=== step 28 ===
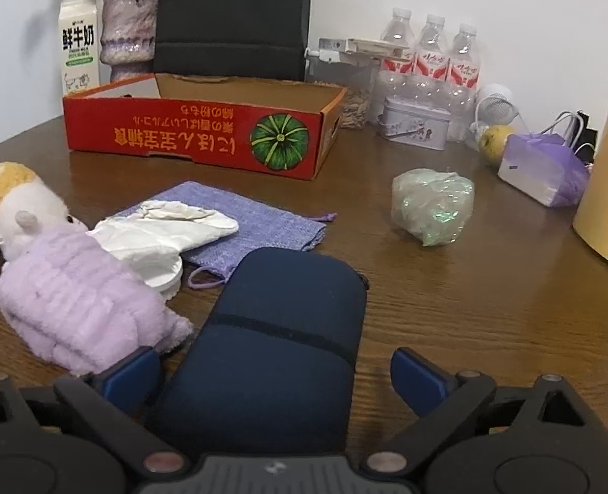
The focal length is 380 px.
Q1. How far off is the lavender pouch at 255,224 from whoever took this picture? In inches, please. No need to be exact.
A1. It's 11 inches away.

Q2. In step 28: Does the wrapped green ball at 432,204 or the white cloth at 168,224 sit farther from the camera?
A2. The wrapped green ball is the farther one.

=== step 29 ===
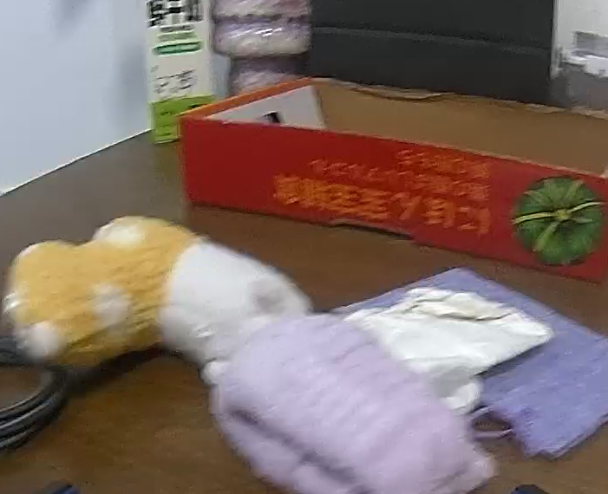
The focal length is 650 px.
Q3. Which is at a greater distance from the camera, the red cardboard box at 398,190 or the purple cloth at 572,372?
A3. The more distant is the red cardboard box.

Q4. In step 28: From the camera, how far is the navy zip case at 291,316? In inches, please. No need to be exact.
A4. It's about 6 inches away.

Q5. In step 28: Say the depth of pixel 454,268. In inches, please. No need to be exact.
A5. Looks like 10 inches.

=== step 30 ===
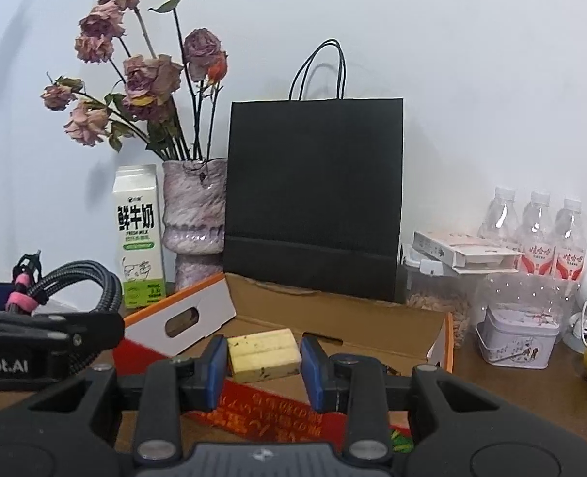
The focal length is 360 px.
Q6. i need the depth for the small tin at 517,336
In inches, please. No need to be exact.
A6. Roughly 15 inches from the viewpoint.

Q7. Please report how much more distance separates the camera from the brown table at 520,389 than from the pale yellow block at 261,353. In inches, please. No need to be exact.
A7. Something like 8 inches.

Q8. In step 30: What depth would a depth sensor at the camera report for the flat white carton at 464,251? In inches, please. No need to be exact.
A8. Close to 15 inches.

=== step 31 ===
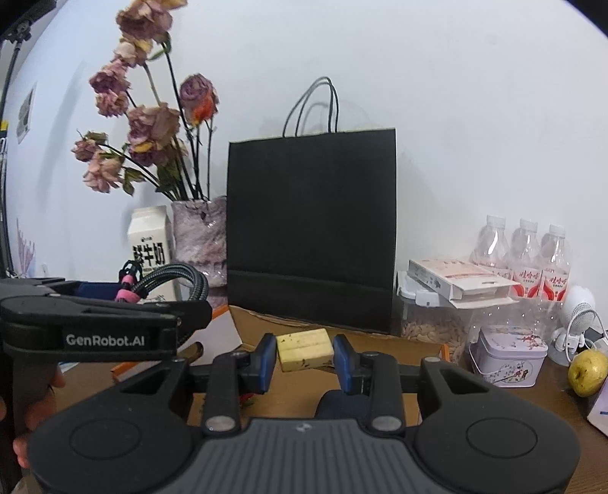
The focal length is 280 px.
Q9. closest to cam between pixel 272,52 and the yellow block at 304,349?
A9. Pretty sure it's the yellow block at 304,349.

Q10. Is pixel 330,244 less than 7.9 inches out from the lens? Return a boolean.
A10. false

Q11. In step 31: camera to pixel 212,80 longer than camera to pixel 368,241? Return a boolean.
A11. true

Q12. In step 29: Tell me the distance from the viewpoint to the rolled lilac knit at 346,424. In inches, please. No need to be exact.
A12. It's about 8 inches away.

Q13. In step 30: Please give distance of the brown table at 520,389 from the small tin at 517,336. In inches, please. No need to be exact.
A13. 3 inches

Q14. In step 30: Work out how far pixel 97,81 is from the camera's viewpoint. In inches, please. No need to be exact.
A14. Close to 27 inches.

